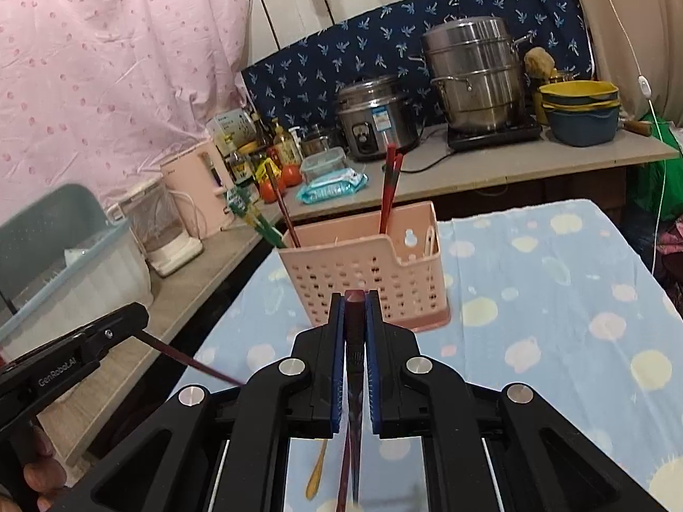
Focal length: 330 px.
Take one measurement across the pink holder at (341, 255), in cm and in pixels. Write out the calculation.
Physical size ≈ 17.7 cm
Edge pixels: (296, 289), (441, 262)
Apparent size = √((441 - 296)² + (289 - 262)²) = 147 px
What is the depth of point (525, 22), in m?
0.900
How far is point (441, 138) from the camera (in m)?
1.085
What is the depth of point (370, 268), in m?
0.356
